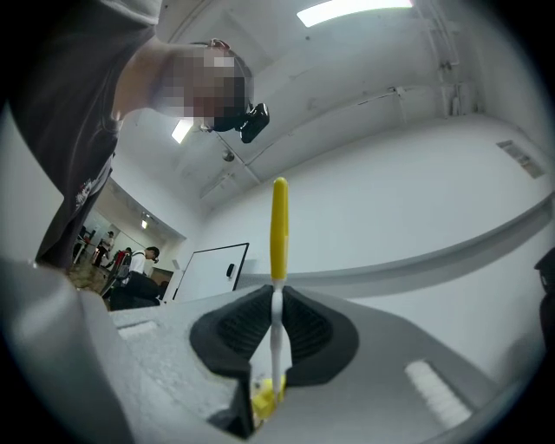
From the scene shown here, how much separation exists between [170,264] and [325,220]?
434.4 cm

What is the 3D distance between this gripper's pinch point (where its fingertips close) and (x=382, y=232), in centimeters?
93.0

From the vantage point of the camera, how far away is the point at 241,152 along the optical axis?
2118mm

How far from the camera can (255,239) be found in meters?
1.437

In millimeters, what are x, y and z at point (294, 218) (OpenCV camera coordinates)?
(167, -30, 1290)

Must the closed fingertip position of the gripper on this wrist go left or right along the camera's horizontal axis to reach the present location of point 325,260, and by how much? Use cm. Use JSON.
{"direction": "right", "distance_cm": 33.6}

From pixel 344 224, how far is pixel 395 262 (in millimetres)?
441

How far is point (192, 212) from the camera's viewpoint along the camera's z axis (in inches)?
111.10

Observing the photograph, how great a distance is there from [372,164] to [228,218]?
2.213 metres

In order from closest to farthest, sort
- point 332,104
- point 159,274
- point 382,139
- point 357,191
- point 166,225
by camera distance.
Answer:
point 357,191 < point 382,139 < point 332,104 < point 166,225 < point 159,274

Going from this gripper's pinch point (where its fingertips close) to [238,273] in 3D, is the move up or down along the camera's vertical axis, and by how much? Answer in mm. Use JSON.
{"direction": "down", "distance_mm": 395}

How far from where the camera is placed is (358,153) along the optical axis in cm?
133.6

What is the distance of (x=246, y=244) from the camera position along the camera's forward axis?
1.218 meters

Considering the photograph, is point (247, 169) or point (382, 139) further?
point (247, 169)

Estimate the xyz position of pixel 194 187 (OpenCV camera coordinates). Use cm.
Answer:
(-211.6, -85.5, 298.6)

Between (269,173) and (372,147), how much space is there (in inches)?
63.57

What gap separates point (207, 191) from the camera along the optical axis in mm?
2810

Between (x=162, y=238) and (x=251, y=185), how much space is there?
719.1cm

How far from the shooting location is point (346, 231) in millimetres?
887

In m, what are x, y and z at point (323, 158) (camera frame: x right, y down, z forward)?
(0.657, -0.892, 1.702)

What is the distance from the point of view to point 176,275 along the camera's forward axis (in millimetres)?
2167

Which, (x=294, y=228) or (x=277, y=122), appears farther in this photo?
(x=277, y=122)

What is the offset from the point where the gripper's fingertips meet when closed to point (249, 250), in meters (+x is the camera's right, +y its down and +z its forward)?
(-0.297, 0.261, 1.275)

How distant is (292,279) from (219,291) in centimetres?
64.8

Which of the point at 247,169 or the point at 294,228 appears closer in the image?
the point at 294,228

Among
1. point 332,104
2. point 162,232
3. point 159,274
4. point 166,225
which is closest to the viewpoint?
point 332,104

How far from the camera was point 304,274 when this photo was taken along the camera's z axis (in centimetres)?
91.3
